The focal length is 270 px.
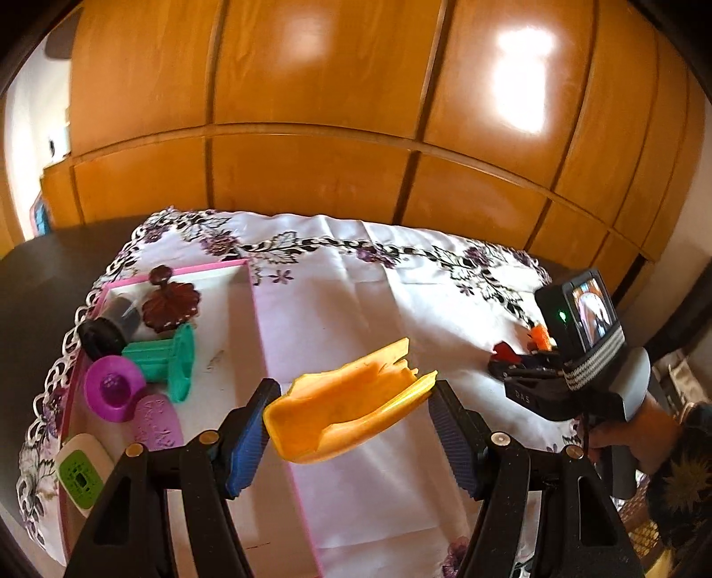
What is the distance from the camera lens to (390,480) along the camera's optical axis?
0.175 meters

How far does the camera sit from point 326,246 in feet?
1.271

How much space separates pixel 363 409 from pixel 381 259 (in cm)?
30.9

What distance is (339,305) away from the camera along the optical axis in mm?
305

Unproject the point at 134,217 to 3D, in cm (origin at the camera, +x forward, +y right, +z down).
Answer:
(40.5, -45.3, -19.3)

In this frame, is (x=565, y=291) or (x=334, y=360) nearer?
(x=565, y=291)

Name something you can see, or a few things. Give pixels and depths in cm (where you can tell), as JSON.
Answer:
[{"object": "green plastic spool", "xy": [167, 358], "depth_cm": 17.3}, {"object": "yellow-orange plastic scoop", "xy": [347, 407], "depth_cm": 10.5}, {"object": "pink-rimmed tray", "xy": [245, 285], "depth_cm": 28.9}, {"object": "purple plastic funnel-shaped disc", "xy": [114, 387]}]

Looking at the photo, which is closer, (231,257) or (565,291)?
(565,291)

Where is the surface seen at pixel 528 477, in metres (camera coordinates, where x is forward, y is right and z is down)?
(0.052, 0.047, 0.045)

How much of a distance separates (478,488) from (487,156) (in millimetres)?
590

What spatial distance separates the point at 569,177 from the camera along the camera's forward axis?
0.476 metres

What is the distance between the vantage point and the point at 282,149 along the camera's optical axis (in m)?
0.413

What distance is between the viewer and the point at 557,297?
0.152m

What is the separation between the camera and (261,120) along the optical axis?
0.369 metres

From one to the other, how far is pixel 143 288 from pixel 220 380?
160 mm

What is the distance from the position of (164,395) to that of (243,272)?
0.535 feet

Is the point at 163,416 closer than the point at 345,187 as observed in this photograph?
Yes

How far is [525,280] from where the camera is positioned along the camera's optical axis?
0.452 m
